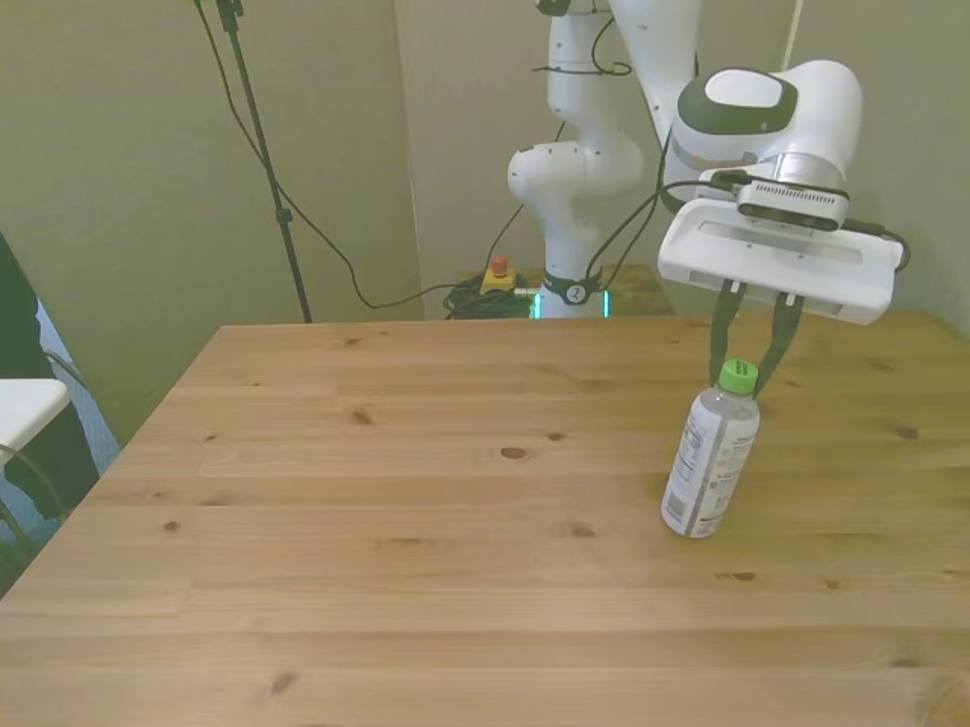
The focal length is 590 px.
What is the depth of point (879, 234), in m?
0.53
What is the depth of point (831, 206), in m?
0.53
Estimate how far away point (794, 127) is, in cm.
55.5
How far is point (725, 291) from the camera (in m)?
0.54
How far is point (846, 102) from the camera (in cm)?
55.4
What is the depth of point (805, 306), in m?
0.52
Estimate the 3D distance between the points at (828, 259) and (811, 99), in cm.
16.3
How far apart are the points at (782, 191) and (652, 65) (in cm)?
28.4
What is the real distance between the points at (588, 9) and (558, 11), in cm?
4.4
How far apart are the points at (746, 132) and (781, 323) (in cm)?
18.8
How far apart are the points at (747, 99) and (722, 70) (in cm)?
4.5
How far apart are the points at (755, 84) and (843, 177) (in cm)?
12.1
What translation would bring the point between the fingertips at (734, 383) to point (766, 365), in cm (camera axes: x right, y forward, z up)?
2.3, -1.2, 1.6
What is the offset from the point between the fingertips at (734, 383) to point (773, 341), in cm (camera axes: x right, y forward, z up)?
3.2, -0.5, 3.7
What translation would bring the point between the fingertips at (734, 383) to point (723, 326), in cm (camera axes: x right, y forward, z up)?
-0.5, 1.1, 5.1
